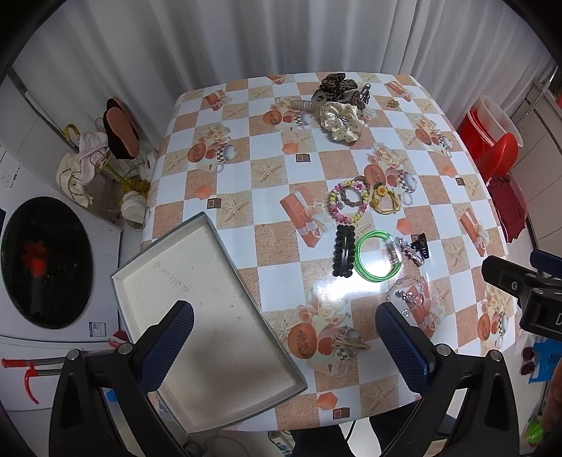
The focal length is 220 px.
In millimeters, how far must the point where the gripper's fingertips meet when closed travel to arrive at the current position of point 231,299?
192

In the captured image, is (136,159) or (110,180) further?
(110,180)

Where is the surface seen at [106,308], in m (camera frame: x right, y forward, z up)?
(-0.832, 0.727, -0.323)

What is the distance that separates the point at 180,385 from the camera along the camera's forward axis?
0.26 metres

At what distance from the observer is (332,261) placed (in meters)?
0.32

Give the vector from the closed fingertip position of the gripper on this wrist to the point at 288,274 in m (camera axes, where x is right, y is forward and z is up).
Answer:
(0.007, 0.182, -0.015)

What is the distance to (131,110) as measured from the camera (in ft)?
1.97

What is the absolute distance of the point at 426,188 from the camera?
0.34 m

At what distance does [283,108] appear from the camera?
427mm

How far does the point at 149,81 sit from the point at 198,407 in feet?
3.16

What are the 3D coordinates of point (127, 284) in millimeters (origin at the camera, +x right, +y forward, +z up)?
(-281, 311, -80)

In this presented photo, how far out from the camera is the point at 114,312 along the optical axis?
2.555 ft

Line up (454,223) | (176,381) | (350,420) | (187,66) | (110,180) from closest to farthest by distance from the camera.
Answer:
1. (350,420)
2. (176,381)
3. (454,223)
4. (187,66)
5. (110,180)

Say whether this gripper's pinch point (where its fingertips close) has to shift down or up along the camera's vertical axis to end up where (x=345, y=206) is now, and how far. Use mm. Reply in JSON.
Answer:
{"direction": "up", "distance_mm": 89}

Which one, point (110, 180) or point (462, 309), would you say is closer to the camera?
point (462, 309)

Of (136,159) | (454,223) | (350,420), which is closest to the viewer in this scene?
(350,420)

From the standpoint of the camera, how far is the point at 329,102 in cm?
36.1

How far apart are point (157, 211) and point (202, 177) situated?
0.347 ft

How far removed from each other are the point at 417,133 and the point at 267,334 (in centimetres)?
51.6

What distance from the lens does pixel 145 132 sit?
28.78 inches

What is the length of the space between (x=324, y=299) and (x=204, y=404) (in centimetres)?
25.3

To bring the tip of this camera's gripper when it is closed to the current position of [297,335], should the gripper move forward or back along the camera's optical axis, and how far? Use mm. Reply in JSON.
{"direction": "forward", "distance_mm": 154}

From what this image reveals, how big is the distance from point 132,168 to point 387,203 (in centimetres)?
122.3

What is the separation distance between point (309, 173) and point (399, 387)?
38.8 centimetres

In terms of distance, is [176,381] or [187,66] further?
[187,66]

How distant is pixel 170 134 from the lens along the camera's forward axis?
42.1 centimetres

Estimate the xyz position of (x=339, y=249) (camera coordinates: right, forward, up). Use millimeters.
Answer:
(83, 316, -14)
